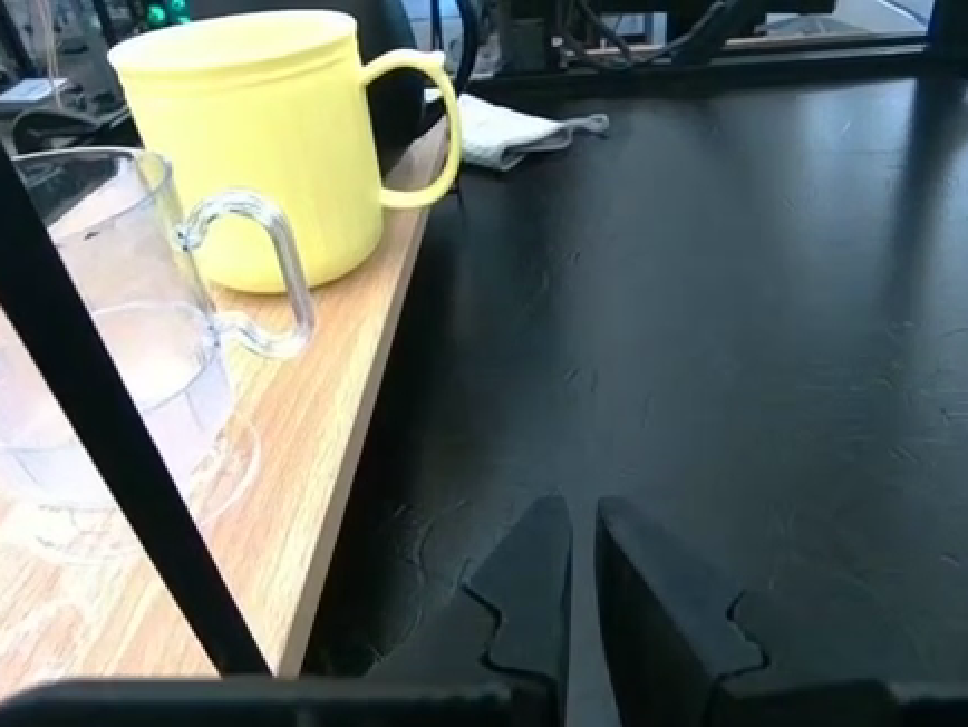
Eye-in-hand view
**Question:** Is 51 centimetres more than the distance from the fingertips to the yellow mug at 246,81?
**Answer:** yep

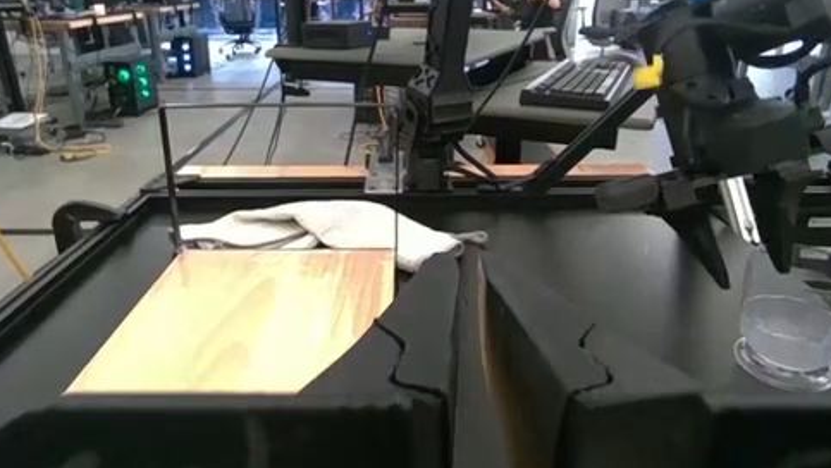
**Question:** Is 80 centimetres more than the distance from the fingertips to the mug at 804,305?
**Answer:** yep

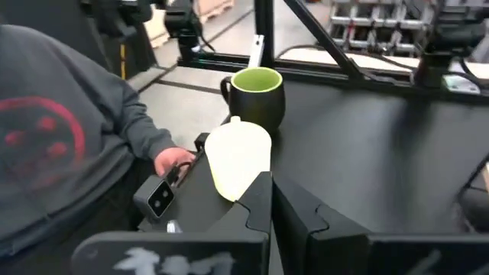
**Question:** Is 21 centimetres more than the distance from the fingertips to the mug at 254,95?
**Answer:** nope

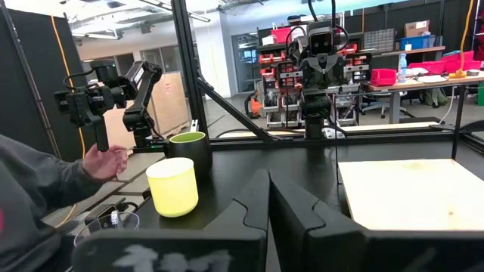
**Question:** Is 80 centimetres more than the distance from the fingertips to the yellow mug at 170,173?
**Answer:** yep

